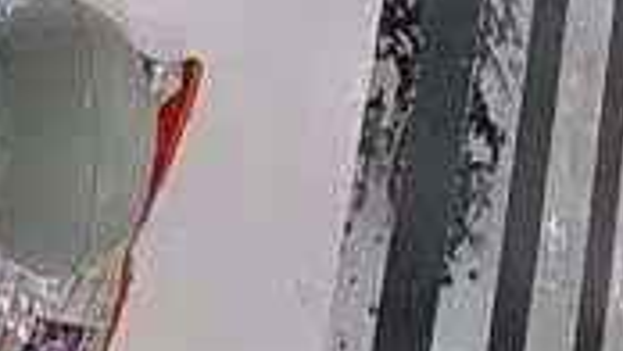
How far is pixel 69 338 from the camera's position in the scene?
0.953 ft

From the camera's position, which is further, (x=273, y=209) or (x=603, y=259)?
(x=603, y=259)

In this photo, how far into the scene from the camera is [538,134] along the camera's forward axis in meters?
2.946

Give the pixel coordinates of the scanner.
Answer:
(69, 137)

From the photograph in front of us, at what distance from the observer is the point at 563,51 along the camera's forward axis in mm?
3121

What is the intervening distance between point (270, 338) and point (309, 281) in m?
0.051

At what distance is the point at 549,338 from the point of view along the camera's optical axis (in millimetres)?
3127

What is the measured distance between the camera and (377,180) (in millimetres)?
2039

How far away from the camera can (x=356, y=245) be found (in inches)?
77.52

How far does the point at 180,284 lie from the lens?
1.342 feet

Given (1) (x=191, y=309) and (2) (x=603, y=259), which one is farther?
(2) (x=603, y=259)

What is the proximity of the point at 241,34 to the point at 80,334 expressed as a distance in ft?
0.683

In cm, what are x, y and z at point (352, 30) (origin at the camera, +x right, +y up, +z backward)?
(2.6, 9.9, -53.4)

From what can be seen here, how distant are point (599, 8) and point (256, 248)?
10.938 ft

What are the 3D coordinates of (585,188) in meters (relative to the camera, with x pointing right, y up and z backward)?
(1.118, -0.046, -3.401)

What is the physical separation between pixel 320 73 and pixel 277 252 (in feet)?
0.390

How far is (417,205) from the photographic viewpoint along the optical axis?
87.11 inches

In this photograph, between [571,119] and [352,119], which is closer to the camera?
[352,119]
